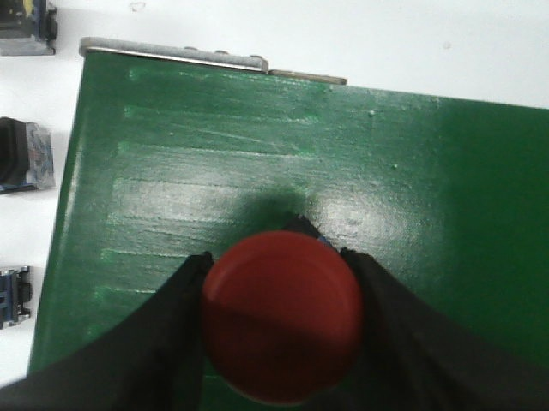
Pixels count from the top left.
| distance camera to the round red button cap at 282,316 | 9.6 cm. |
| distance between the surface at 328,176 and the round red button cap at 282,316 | 8.3 cm. |
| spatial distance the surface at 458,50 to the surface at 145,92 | 17.8 cm. |
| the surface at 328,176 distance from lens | 16.9 cm. |
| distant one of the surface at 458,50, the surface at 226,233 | The surface at 458,50. |
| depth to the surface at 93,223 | 17.0 cm. |
